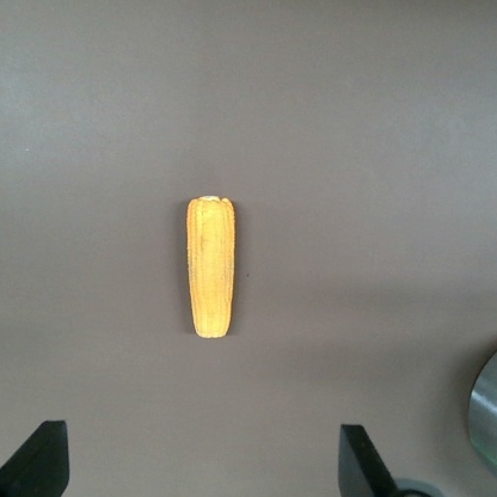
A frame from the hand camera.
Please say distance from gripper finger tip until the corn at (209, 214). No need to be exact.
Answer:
Around 336 mm
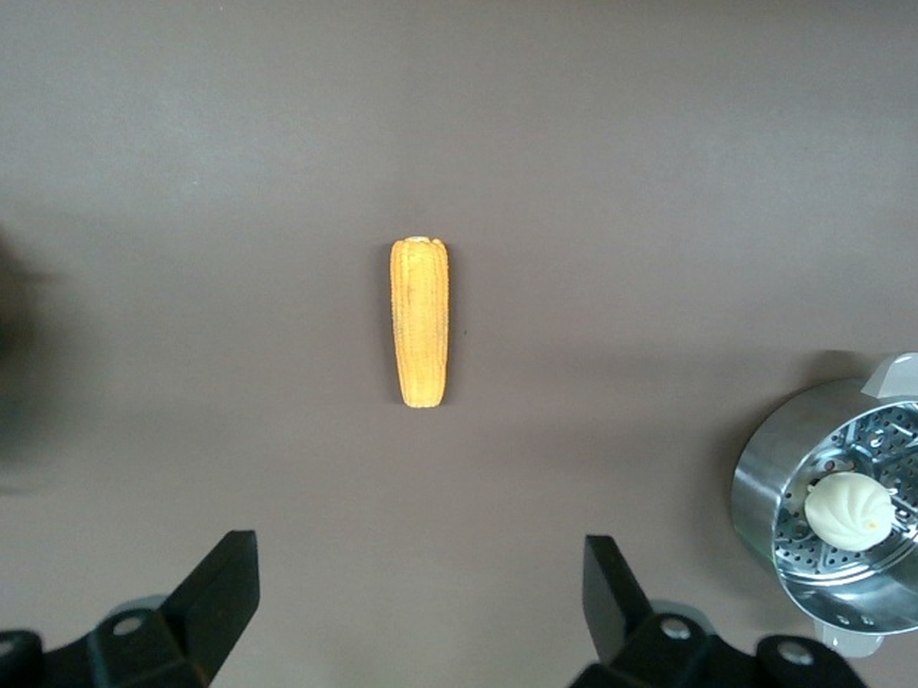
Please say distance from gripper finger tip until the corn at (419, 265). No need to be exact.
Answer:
Around 338 mm
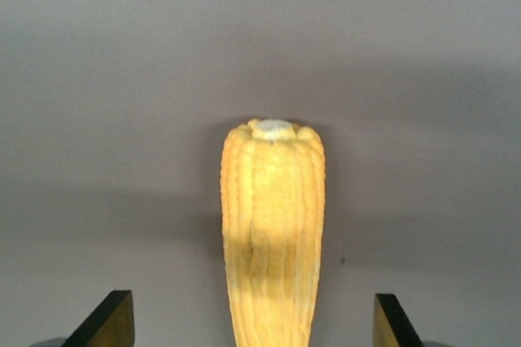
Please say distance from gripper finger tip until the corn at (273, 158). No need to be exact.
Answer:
Around 61 mm
